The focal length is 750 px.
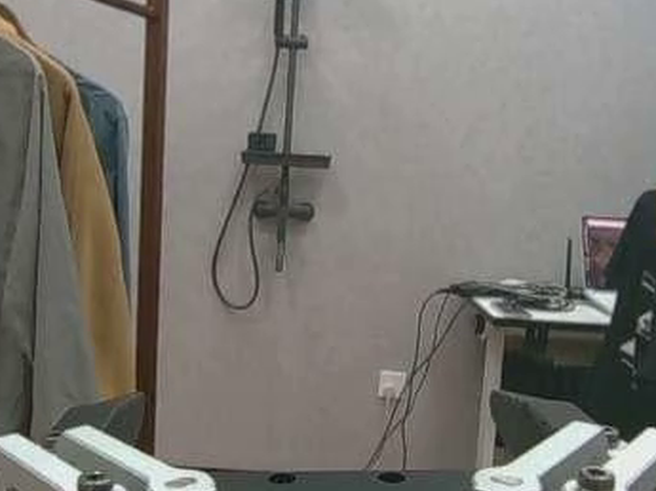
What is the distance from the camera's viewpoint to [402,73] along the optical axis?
2432 millimetres

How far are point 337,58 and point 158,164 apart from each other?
0.98 m

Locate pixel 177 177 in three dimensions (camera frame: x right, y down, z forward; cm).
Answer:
(-49.7, -22.3, 244.1)

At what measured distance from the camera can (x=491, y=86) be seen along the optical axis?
2447 millimetres

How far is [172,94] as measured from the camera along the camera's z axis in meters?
2.41

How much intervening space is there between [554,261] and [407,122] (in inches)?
26.24

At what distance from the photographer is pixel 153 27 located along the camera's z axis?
1.57 m

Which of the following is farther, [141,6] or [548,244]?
[548,244]

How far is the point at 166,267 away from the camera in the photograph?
96.09 inches

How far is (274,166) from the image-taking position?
244.4 cm

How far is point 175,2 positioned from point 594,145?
1423 mm

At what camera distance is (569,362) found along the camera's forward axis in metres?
2.03

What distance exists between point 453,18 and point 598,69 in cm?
49.4

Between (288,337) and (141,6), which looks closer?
(141,6)

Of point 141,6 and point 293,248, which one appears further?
point 293,248

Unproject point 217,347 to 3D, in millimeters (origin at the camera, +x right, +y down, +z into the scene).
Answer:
(-374, 341, 2509)

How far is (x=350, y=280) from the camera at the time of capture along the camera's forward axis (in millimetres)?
2501

